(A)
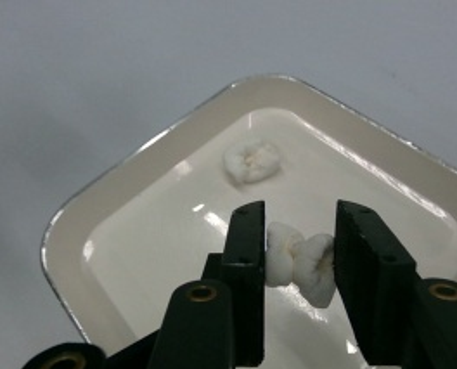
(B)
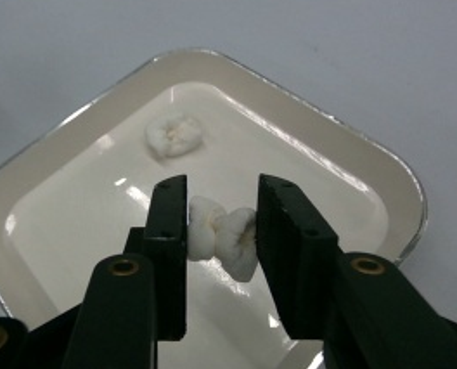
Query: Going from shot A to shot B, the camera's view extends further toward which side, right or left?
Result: Right
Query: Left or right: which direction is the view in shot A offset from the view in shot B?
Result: Left
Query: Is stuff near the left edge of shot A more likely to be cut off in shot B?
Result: Yes
